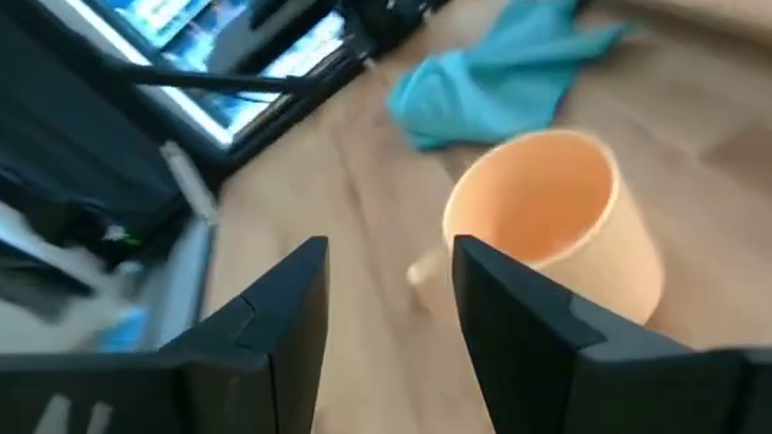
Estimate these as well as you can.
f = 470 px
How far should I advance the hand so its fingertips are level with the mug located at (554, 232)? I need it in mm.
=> About 136 mm, forward only.
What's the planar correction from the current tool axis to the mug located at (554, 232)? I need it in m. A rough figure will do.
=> Move 0.10 m right and 0.07 m down.
